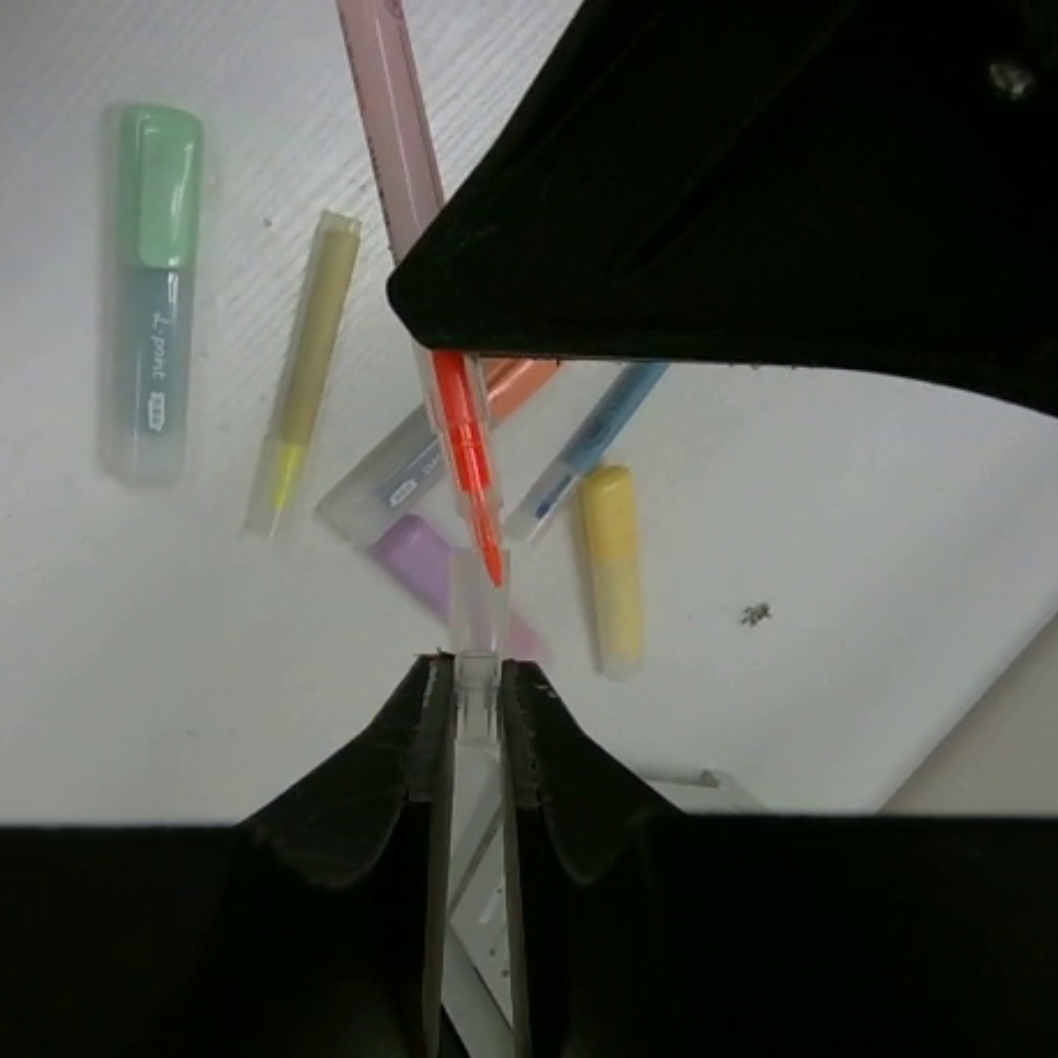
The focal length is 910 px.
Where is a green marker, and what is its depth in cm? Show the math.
Position in the image: (155, 137)
Endpoints: (150, 482), (162, 108)
Apparent size = sqrt((162 - 150)^2 + (482 - 108)^2) = 374 px
True size: about 11.7 cm
Depth = focal length * true size / apparent size = 910 * 11.7 / 374 = 28.5 cm
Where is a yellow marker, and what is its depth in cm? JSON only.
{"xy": [608, 502], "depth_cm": 39.5}
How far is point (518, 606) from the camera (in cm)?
41.7
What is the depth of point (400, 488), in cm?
34.9
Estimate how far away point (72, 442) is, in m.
0.298
